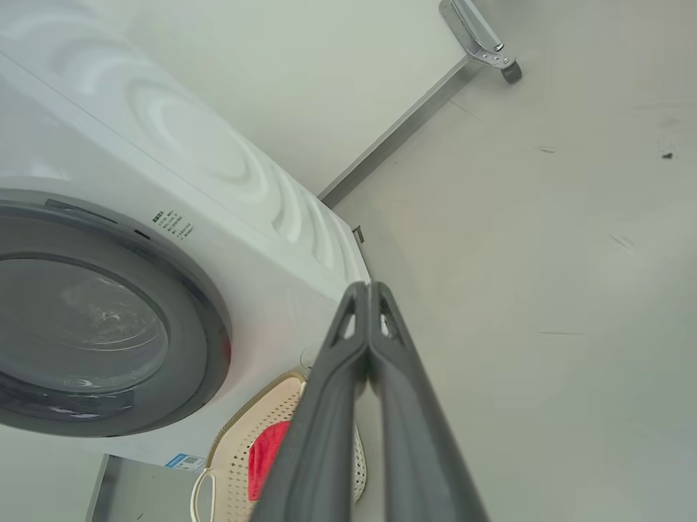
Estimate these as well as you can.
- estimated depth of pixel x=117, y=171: 420 millimeters
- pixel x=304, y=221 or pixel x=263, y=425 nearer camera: Pixel x=263, y=425
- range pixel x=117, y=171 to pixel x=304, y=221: 384 millimeters
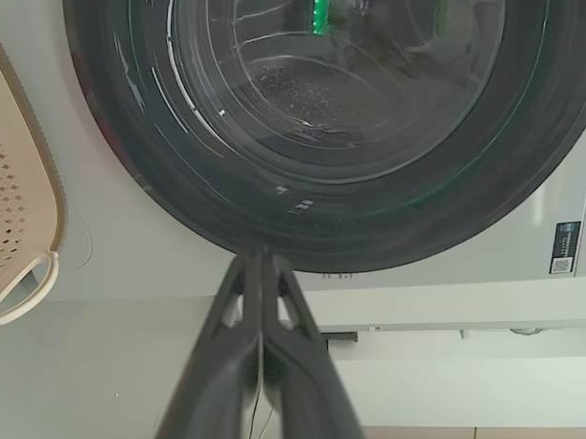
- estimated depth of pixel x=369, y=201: 480 millimeters
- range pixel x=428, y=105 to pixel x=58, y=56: 353 millimeters
